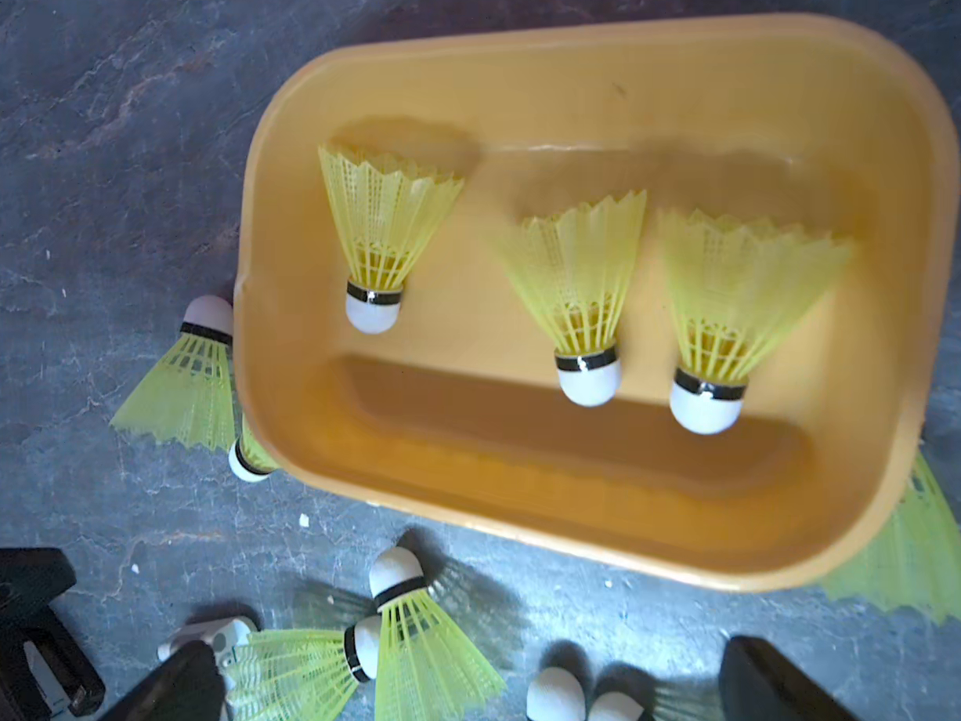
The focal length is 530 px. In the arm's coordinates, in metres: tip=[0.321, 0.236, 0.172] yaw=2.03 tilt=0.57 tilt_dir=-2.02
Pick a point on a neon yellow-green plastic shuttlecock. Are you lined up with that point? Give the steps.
Neon yellow-green plastic shuttlecock: at (438, 679)
Spot straight below the gripper: (584, 504)
Gap right in the image: about -0.060 m
Gap up in the image: about -0.077 m
Image right, in the arm's axes = (cos(yaw), sin(yaw)) = (cos(2.03), sin(2.03)) = (-0.443, 0.896)
Image up, in the arm's axes = (-sin(yaw), cos(yaw)) = (-0.896, -0.443)
Move = gap right * image right + gap up * image up = -0.060 * (-0.443, 0.896) + (-0.077) * (-0.896, -0.443) = (0.096, -0.020) m
Target = tip + move = (0.321, 0.236) + (0.096, -0.020) = (0.417, 0.216) m
Distance to move = sqrt(0.096^2 + (-0.020)^2) = 0.098 m
Lined up (within 0.02 m)? 0.098 >= 0.02, so no
